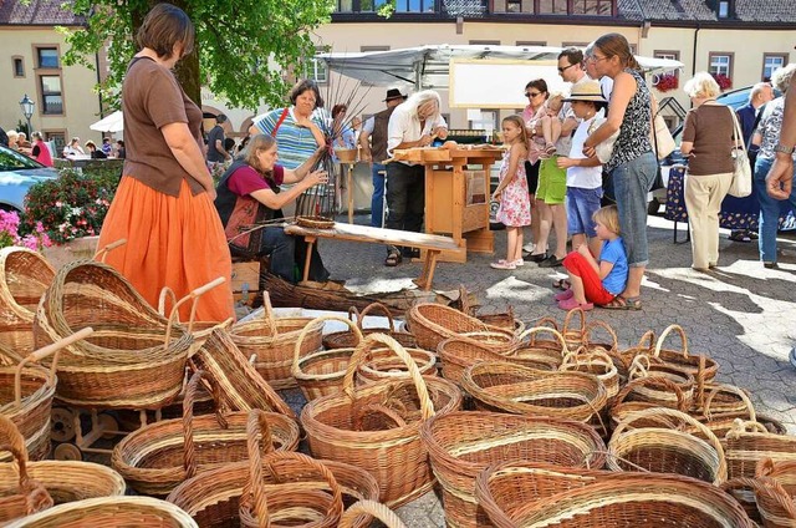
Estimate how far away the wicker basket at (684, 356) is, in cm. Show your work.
Edges: (657, 338), (718, 368)
True size ≈ 34.9 cm
Size in the image = √((718 - 657)² + (368 - 338)²) = 68 px
Focal length ≈ 710 px
Distance from the camera = focal length × true size / size in the image = 710 × 34.9 / 68 = 364.4 cm
